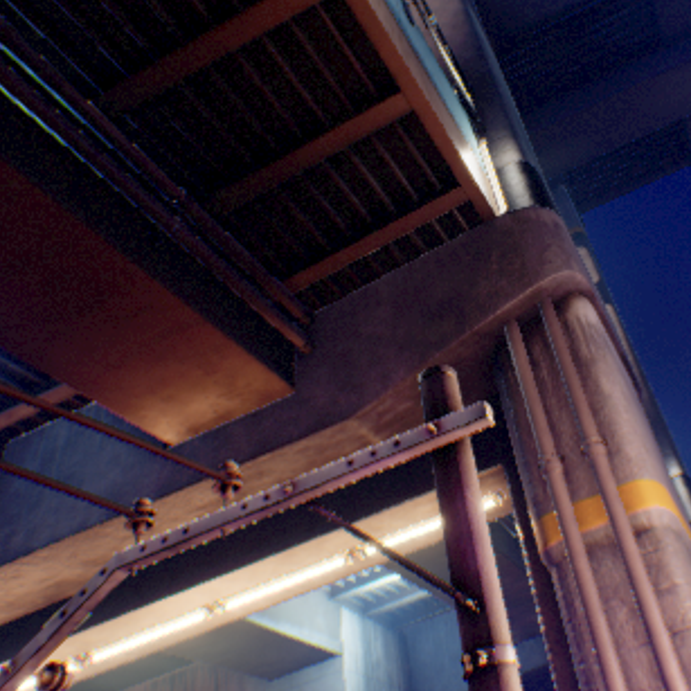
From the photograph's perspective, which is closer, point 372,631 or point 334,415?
point 334,415

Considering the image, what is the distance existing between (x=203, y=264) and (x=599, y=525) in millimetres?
5557

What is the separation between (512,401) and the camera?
912 cm

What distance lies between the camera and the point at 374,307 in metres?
10.5

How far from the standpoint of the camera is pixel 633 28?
24777mm

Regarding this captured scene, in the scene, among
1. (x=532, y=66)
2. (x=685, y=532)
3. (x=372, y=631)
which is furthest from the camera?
(x=532, y=66)

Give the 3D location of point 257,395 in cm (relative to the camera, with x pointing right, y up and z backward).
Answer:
(-112, -63, -1061)

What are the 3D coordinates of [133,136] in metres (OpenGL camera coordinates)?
(-2.46, 2.56, -9.06)

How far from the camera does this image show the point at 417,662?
73.0 ft

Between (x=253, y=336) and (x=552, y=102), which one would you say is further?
(x=552, y=102)

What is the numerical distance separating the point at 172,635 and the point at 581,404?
26.9ft

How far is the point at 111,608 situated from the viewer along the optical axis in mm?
12321

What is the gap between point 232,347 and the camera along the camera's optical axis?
975 cm

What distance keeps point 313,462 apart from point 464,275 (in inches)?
131

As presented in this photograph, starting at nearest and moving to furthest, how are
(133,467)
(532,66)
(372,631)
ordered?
(133,467)
(372,631)
(532,66)

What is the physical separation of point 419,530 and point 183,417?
146 inches

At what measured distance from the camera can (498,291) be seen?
9410 mm

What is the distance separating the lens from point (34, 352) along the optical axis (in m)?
9.54

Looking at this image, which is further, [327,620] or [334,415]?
[327,620]

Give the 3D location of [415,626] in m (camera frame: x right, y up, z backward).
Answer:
(2.31, -8.30, -22.84)

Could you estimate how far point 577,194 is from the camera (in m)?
31.8

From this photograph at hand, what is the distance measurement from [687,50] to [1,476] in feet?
83.1

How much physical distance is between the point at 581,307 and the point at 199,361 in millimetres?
5057
